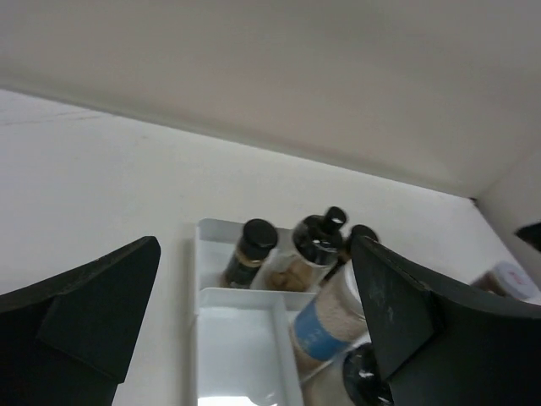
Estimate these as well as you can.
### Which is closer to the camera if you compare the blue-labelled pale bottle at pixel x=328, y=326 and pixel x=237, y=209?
blue-labelled pale bottle at pixel x=328, y=326

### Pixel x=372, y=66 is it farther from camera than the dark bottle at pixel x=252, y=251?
yes

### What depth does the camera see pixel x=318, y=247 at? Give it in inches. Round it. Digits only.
14

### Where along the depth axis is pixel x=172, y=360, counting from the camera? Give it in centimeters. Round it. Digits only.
33

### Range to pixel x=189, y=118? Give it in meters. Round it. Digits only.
0.62

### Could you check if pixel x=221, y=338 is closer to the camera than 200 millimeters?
no

